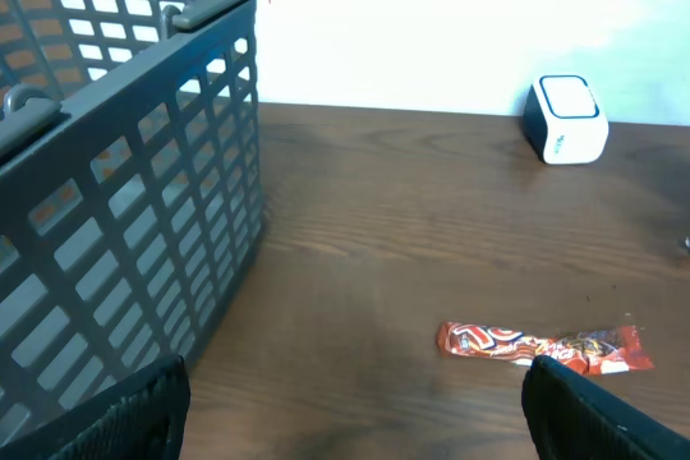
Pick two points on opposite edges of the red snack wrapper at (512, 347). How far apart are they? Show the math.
True span ~ 18.9 cm
Edge pixels: (439, 346), (643, 350)
Apparent span = sqrt((643 - 439)**2 + (350 - 346)**2) = 204 px
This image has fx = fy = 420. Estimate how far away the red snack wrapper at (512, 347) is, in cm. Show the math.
Distance from the camera = focal length * true span / apparent span = 420 * 18.9 / 204 = 38.9 cm
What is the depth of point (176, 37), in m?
0.21
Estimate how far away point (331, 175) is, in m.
0.56
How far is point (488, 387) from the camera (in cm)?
35.9
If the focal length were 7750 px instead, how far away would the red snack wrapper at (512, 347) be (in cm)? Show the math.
Distance from the camera = focal length * true span / apparent span = 7750 * 18.9 / 204 = 718.0 cm
